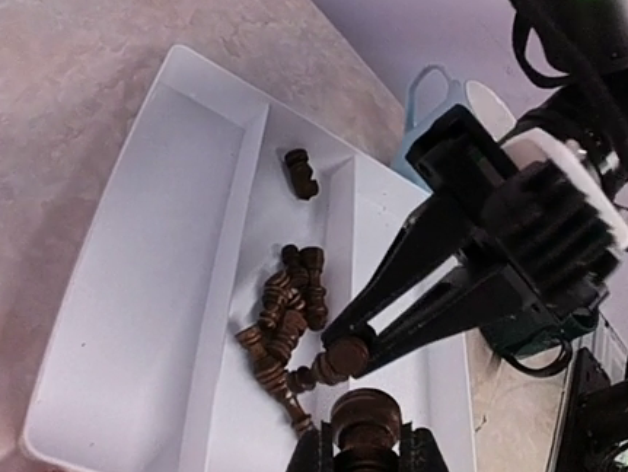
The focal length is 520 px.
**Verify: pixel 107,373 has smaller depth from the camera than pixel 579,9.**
No.

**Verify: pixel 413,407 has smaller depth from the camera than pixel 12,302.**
No.

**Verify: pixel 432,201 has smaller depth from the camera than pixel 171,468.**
Yes.

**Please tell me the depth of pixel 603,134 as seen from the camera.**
I'd say 19.6 centimeters.

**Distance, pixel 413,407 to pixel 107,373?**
About 20.9 centimeters, straight-line.

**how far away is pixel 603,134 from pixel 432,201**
About 8.7 centimeters, straight-line.

